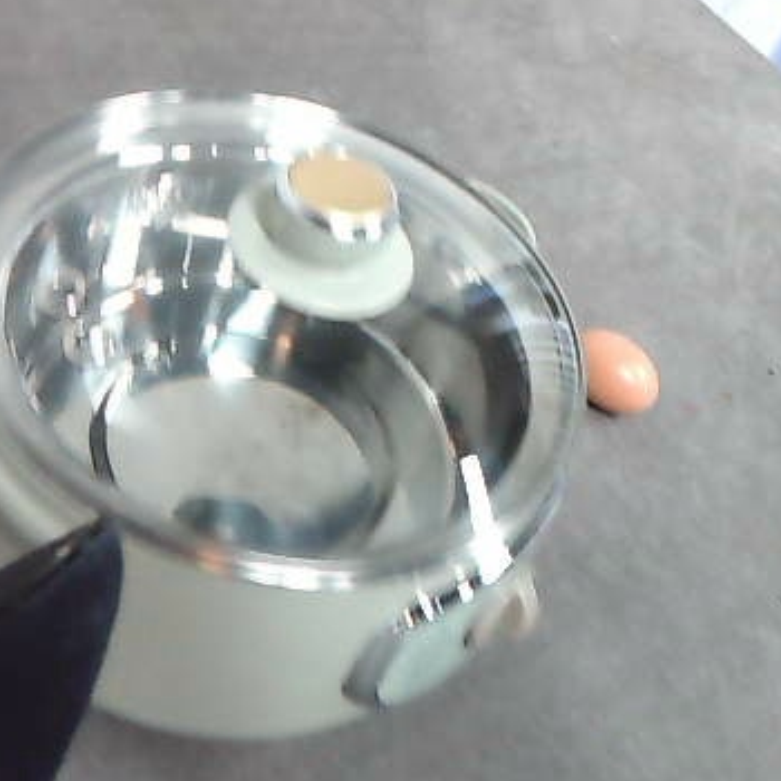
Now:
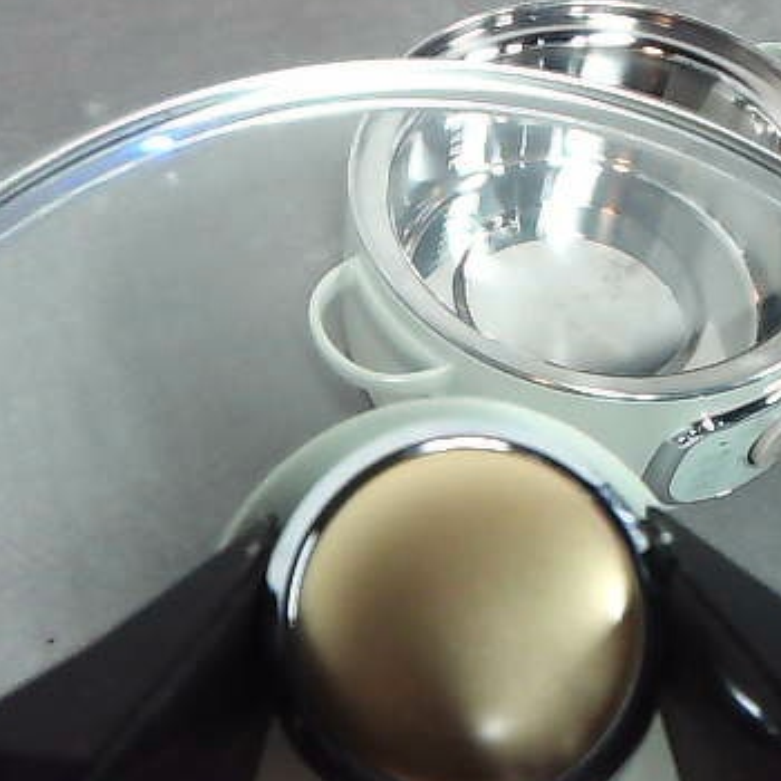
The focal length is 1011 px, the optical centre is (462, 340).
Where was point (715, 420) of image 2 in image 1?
[434, 602]
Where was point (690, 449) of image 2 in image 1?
[405, 640]
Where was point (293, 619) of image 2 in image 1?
moved
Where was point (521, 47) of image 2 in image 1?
[182, 158]
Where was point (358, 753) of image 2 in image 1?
moved
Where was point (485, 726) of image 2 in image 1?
out of view
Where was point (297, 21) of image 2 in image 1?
out of view
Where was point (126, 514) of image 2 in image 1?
out of view
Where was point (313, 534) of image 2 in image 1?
moved
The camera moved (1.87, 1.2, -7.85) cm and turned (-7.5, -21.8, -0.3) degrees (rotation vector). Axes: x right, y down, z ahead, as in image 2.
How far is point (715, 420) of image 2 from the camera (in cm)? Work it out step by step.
Same point in image 1: (434, 602)
Lens distortion: small
Corrected for the turn = (434, 602) rotated by (7.5, 21.8, 0.3) degrees = (829, 476)
Disparity in x = 829 - 715 = 114 px
Pixels from centre = 829 - 462 = 367 px
Depth = (focal length · move right - pixels from centre · move ahead) / disparity = (1011 · 1.87 - 367 · (-7.85)) / 114 = (1890.57 - (-2880.95)) / 114 = 4771.52 / 114 = 41.9 cm
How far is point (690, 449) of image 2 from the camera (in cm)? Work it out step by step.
Same point in image 1: (405, 640)
Lens distortion: small
Corrected for the turn = (405, 640) rotated by (7.5, 21.8, 0.3) degrees = (797, 512)
Disparity in x = 797 - 690 = 107 px
Pixels from centre = 797 - 462 = 335 px
Depth = (focal length · move right - pixels from centre · move ahead) / disparity = (1011 · 1.87 - 335 · (-7.85)) / 107 = (1890.57 - (-2629.75)) / 107 = 4520.32 / 107 = 42.2 cm
